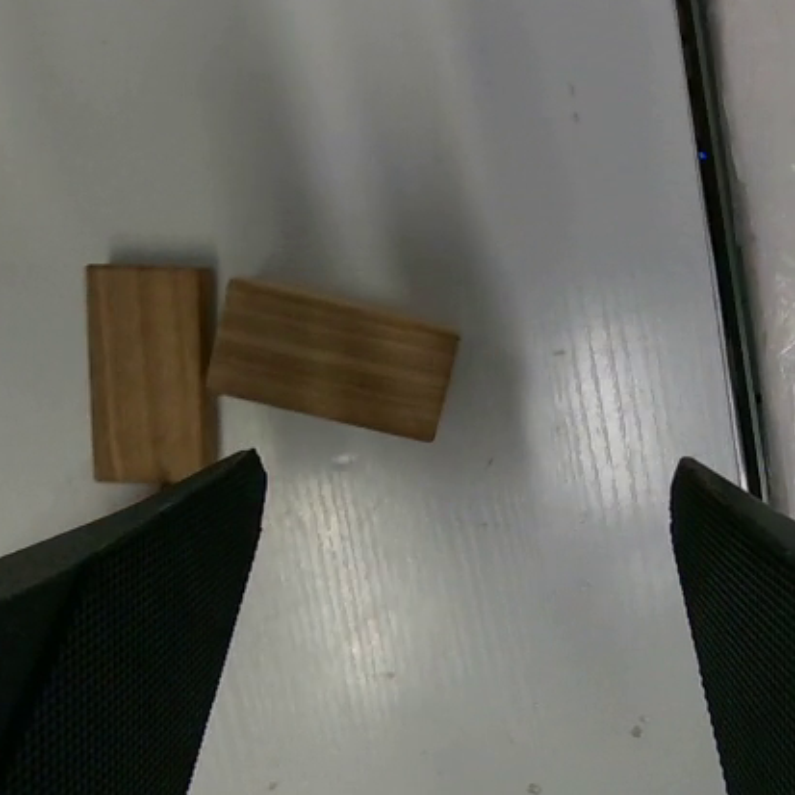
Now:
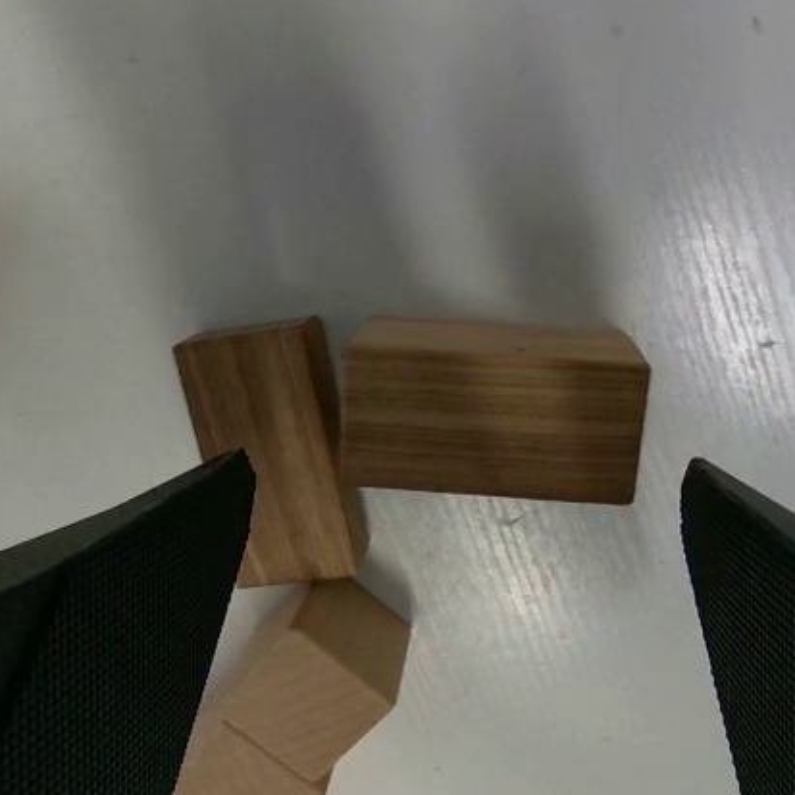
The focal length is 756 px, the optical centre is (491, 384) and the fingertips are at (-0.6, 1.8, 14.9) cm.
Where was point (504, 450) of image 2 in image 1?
[339, 382]
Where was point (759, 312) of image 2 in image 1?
[555, 329]
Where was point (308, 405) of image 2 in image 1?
[191, 331]
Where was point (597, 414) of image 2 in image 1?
[415, 365]
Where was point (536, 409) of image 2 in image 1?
[368, 353]
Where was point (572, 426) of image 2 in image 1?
[395, 371]
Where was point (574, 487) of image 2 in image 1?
[389, 421]
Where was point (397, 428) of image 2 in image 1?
[258, 350]
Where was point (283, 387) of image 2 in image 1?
[173, 313]
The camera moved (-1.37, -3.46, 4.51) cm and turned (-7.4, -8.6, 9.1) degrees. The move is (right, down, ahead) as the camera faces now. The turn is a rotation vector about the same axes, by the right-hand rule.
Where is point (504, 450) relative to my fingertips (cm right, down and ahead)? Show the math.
Match in image 1: (339, 382)
Lens distortion: small
With the camera's turn undone = (339, 382) rotated by (7.4, 8.6, -9.1) degrees = (447, 300)
Disparity in y = 300 - 450 = -150 px
Pixels from centre = 300 - 384 = -84 px
Depth = (focal length · move down - pixels from centre · move ahead) / disparity = (756 · (-3.46) - (-84) · 4.51) / (-150) = (-2615.76 - (-378.84)) / (-150) = -2236.92 / (-150) = 14.9 cm
Right of the camera = (x - centre x) · depth / focal length = (504 - 491) · 14.9 / 756 = 0.3 cm
Down from the camera = (y - centre y) · depth / focal length = (450 - 384) · 14.9 / 756 = 1.3 cm
From the fingertips = (right, down, depth) - fingertips = (0.3, 1.3, 14.9) - (-0.6, 1.8, 14.9) = (0.9, -0.5, 0.0) cm
Is that point where the fingertips would close? yes
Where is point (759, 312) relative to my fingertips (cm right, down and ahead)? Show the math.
Match in image 1: (555, 329)
Lens distortion: small
With the camera's turn undone = (555, 329) rotated by (7.4, 8.6, -9.1) degrees = (656, 208)
Disparity in y = 208 - 312 = -104 px
Pixels from centre = 208 - 384 = -176 px
Depth = (focal length · move down - pixels from centre · move ahead) / disparity = (756 · (-3.46) - (-176) · 4.51) / (-104) = (-2615.76 - (-793.76)) / (-104) = -1822 / (-104) = 17.5 cm
Right of the camera = (x - centre x) · depth / focal length = (759 - 491) · 17.5 / 756 = 6.2 cm
Down from the camera = (y - centre y) · depth / focal length = (312 - 384) · 17.5 / 756 = -1.7 cm
From the fingertips = (right, down, depth) - fingertips = (6.2, -1.7, 17.5) - (-0.6, 1.8, 14.9) = (6.8, -3.5, 2.6) cm
Is that point where the fingertips would close? no
